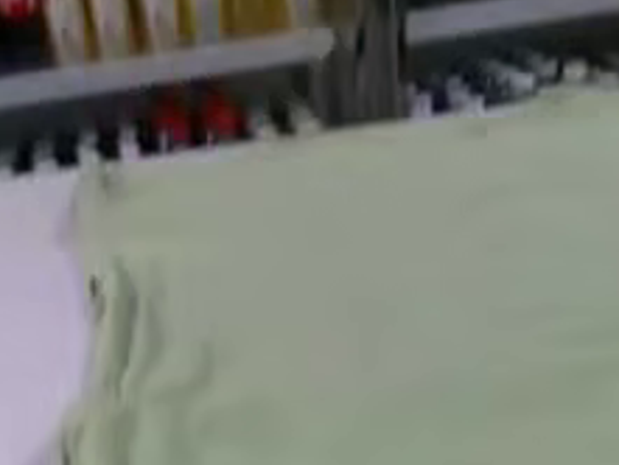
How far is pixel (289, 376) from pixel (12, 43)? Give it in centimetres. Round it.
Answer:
Just about 119 centimetres.
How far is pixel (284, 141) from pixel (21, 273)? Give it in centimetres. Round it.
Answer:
Just about 24 centimetres.
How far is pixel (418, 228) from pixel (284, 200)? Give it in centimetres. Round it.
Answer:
Just about 9 centimetres.
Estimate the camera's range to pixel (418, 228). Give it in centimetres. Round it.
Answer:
Close to 52 centimetres.
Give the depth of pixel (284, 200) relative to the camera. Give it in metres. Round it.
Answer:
Looks like 0.57 metres.
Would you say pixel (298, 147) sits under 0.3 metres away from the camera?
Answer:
no
